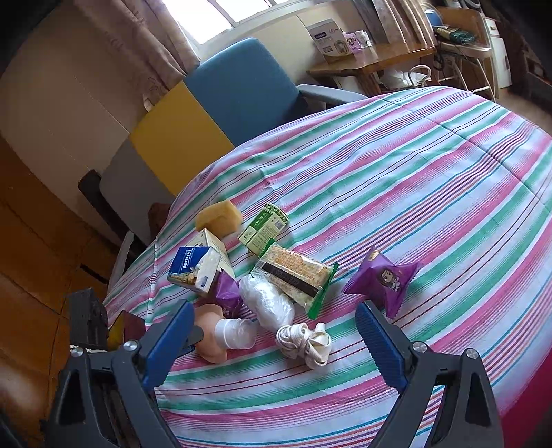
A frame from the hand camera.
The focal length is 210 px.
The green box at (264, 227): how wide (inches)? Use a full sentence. The breadth of the green box at (264, 227) is about 1.6 inches.
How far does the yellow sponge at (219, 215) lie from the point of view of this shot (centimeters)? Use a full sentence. From where the picture was taken, the yellow sponge at (219, 215) is about 29.7 centimeters away.
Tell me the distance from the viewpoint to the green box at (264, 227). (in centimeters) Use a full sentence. The range from the camera to the green box at (264, 227) is 25.6 centimeters.
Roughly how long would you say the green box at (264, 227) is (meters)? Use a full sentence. The physical length of the green box at (264, 227) comes to roughly 0.063 meters.
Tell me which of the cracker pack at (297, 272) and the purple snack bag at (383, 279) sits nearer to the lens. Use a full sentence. Of the cracker pack at (297, 272) and the purple snack bag at (383, 279), the one in front from the camera's view is the purple snack bag.
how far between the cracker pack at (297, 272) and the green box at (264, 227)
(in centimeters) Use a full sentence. The direct distance between the cracker pack at (297, 272) and the green box at (264, 227) works out to 8.1 centimeters.
